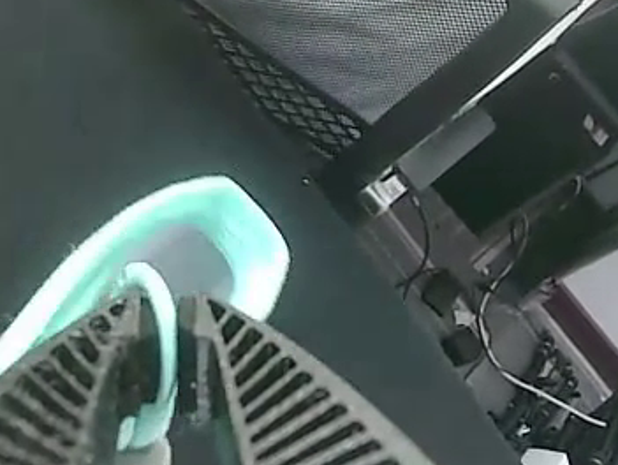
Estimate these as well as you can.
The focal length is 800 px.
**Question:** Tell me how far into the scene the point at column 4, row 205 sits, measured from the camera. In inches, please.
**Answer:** 16.0 in.

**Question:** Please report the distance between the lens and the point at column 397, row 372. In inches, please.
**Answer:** 20.5 in.

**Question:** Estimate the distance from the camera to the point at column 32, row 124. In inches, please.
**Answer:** 17.4 in.

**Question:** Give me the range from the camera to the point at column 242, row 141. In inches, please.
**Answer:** 21.2 in.

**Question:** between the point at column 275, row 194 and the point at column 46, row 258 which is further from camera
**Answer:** The point at column 275, row 194.

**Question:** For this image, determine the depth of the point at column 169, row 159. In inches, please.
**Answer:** 19.4 in.

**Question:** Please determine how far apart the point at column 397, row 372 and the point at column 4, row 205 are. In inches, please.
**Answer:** 10.4 in.

